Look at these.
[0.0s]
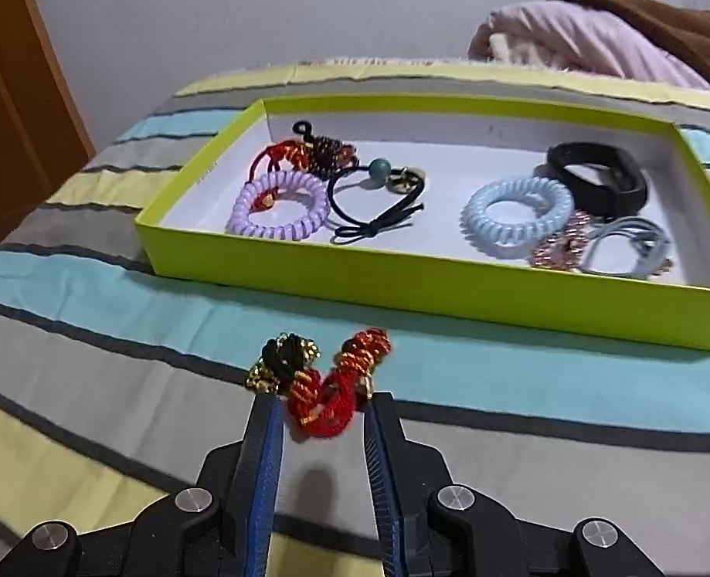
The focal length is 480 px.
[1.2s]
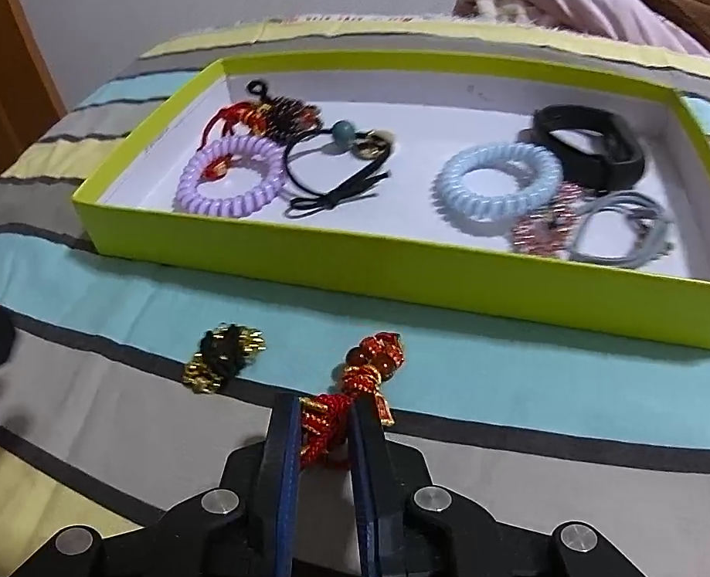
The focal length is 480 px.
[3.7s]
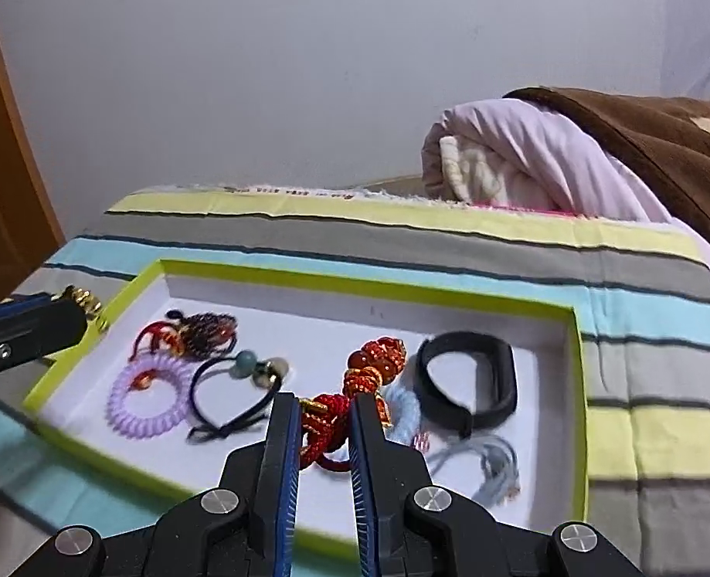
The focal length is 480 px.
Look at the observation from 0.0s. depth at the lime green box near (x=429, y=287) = 181 mm
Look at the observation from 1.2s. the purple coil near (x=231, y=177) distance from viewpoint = 230 mm
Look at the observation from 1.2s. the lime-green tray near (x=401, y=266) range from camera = 152 mm
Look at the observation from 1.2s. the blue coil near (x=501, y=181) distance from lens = 206 mm
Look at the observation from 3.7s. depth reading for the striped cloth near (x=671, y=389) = 226 mm
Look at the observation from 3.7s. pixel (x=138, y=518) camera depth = 195 mm
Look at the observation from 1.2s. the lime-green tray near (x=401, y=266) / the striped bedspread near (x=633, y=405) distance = 90 mm
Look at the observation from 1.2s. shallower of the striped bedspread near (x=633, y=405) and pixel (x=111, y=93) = the striped bedspread near (x=633, y=405)
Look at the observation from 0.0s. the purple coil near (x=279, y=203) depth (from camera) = 263 mm
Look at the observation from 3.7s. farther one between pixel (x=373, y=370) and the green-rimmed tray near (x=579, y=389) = the green-rimmed tray near (x=579, y=389)
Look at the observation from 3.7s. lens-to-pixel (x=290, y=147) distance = 1310 mm
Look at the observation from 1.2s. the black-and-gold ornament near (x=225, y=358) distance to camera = 150 mm
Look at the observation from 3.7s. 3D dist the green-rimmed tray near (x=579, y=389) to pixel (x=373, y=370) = 125 mm
